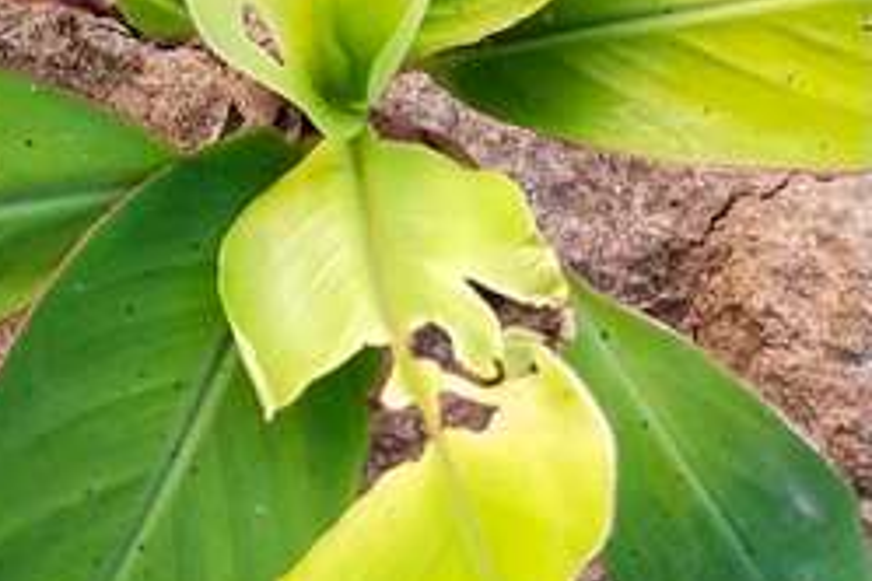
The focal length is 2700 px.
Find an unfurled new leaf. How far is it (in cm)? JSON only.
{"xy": [379, 267], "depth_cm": 65.2}
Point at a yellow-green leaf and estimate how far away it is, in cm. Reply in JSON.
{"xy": [478, 568], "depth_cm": 58.5}
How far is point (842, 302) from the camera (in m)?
0.796
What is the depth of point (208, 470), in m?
0.675
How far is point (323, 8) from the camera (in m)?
0.700
